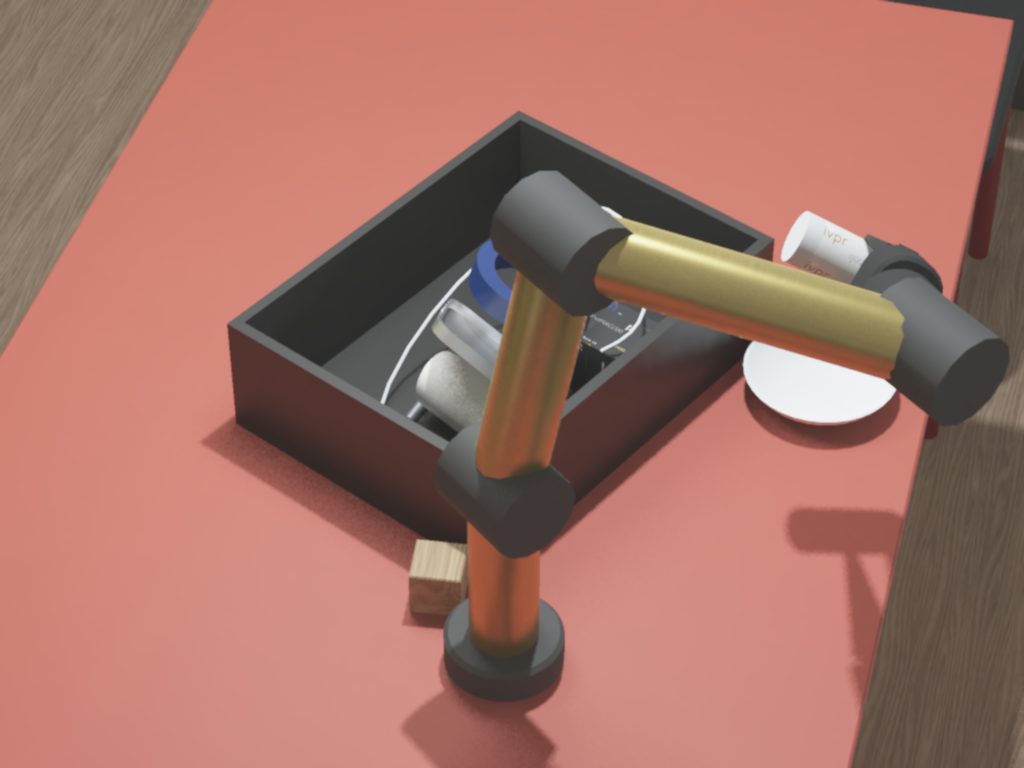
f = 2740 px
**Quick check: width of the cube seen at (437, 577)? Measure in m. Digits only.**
0.05

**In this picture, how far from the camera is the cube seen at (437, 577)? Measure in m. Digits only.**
2.27

